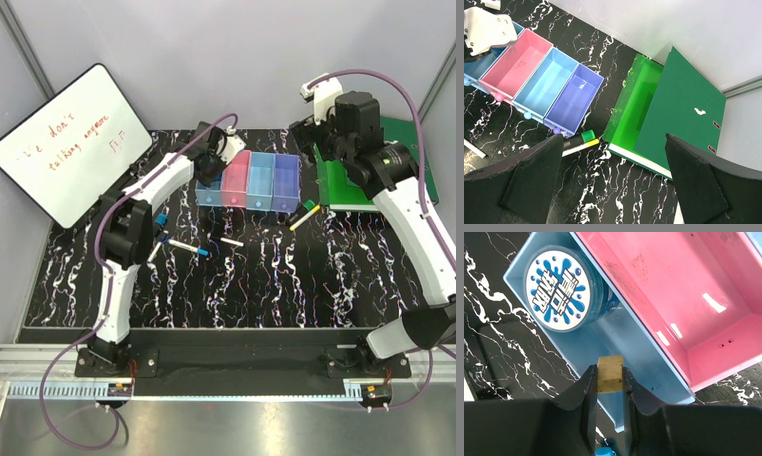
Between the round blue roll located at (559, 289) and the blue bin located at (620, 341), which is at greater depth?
The blue bin lies farther out.
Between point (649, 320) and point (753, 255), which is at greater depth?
Point (649, 320) lies farther out.
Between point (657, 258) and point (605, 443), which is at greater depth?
Point (605, 443) lies farther out.
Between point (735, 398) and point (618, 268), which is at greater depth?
Point (735, 398) lies farther out.
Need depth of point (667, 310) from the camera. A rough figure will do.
It's about 184mm away.
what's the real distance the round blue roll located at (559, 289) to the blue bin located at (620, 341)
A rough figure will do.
Looks like 96mm.
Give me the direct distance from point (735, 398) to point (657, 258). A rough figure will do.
Just about 168mm.
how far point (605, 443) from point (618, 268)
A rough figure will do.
~238mm
